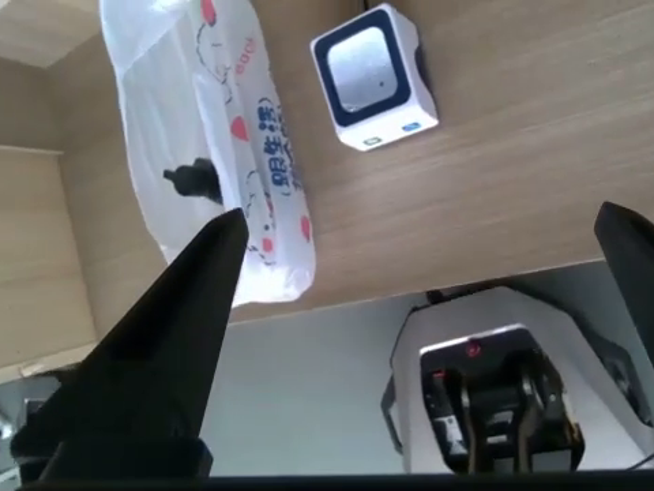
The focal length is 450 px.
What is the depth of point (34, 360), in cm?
65.3
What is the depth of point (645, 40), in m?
0.387
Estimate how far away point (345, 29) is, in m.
0.435
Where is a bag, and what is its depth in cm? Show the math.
Location: (184, 123)
Edges: (128, 164), (284, 132)
Size in pixels = √((284 - 128)² + (164 - 132)²) = 159 px
Physical size ≈ 18.6 cm
Distance from the camera = focal length × physical size / size in pixels = 450 × 18.6 / 159 = 52.6 cm
